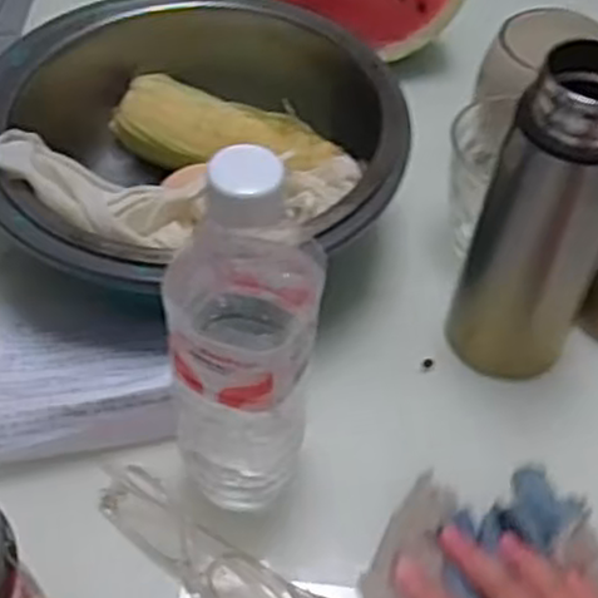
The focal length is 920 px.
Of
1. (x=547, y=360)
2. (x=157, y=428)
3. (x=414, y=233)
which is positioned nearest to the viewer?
(x=157, y=428)

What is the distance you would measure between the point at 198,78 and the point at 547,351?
0.318 m

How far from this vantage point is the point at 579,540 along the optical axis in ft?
1.594

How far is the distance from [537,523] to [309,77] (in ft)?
1.071

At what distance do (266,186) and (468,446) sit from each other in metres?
0.261

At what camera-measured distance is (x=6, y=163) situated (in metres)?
0.524

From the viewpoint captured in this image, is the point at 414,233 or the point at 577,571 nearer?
the point at 577,571

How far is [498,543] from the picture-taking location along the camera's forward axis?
1.594 feet

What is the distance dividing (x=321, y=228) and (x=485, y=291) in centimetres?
10.7

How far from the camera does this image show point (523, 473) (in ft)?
1.705

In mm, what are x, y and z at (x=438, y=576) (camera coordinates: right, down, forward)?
(71, 141, 469)

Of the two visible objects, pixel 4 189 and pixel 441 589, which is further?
pixel 4 189

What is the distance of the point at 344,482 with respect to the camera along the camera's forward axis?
0.520 m

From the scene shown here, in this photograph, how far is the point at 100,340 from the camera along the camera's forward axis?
1.783 ft

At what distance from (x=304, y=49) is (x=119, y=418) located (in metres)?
0.279

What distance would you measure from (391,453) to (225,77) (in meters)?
0.303

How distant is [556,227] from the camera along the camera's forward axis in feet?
1.606

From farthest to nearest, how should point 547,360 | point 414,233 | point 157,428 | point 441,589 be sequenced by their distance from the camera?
point 414,233 > point 547,360 > point 157,428 > point 441,589

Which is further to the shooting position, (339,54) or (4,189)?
(339,54)

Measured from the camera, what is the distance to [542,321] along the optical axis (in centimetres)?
54.3

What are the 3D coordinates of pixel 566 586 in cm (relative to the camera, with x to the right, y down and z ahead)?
(13.4, 14.5, 46.6)

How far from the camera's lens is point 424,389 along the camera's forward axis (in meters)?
0.555

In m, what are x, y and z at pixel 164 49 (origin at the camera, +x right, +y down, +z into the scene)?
(-0.098, -0.182, 0.668)
